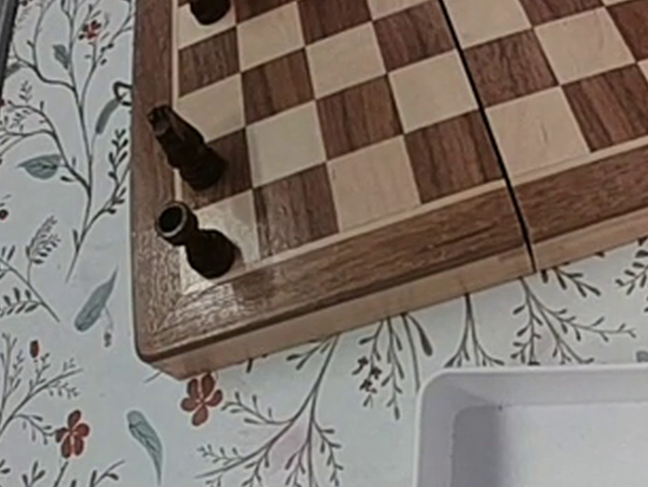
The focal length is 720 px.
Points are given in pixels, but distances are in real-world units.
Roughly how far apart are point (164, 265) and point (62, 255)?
8.6cm

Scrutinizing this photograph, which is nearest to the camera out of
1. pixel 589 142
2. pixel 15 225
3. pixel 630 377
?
pixel 630 377

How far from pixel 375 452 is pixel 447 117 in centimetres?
11.8

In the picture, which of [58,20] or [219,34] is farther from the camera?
[58,20]

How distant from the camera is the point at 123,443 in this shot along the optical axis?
0.881 ft

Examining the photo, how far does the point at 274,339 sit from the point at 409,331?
4.7cm

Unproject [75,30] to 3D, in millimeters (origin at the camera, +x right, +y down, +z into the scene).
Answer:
(-151, -127, 406)

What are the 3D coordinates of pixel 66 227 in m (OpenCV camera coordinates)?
(-0.123, -0.008, 0.332)

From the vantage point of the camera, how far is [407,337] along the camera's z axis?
0.808ft

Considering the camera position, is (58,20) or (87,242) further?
(58,20)

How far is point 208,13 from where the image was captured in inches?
12.50

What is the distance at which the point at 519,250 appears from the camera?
0.22 m

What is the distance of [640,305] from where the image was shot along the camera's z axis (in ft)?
0.72

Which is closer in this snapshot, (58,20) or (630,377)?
(630,377)

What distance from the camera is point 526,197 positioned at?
225 millimetres

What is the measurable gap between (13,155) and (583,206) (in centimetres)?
30.0

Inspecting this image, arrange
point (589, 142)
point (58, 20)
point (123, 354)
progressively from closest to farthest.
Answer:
point (589, 142), point (123, 354), point (58, 20)

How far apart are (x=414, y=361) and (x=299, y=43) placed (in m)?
0.14

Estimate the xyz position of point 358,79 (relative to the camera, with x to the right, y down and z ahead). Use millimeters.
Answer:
(13, -63, 273)

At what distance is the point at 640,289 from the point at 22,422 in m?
0.26

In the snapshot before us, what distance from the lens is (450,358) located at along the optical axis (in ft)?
0.78

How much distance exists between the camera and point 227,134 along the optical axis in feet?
0.93

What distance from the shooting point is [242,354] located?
0.26 m
